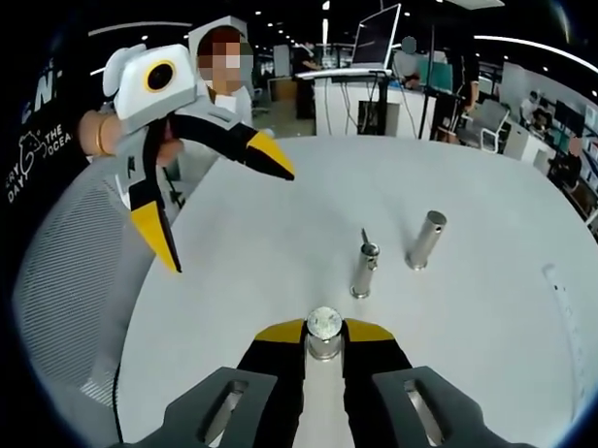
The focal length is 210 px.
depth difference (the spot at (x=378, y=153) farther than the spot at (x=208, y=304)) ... 20.4 centimetres
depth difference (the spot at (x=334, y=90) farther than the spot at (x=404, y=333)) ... 142.0 centimetres
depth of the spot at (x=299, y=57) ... 273.6 centimetres
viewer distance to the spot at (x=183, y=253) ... 23.3 centimetres
